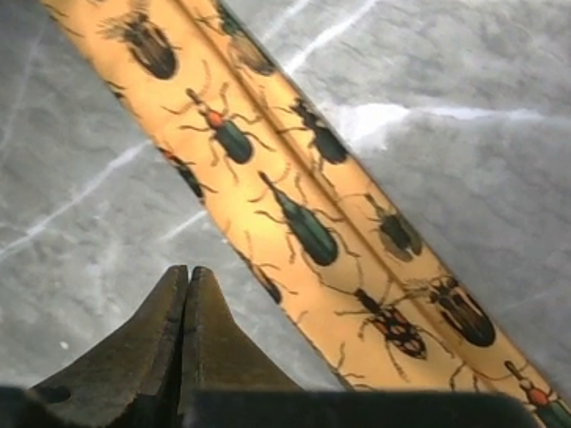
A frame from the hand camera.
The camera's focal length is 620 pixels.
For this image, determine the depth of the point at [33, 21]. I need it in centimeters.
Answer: Around 20.0 cm.
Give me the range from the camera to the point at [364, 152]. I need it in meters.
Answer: Around 0.179 m.
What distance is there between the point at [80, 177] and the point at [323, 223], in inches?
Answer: Around 3.6 in.
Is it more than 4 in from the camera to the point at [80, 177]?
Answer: Yes.
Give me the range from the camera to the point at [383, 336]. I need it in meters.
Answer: Around 0.182 m.
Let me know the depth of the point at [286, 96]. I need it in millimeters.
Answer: Around 178 mm.
